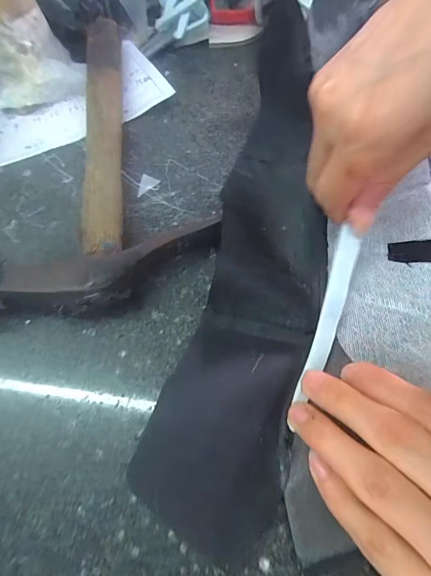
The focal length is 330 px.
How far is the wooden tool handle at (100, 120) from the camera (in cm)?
23.1
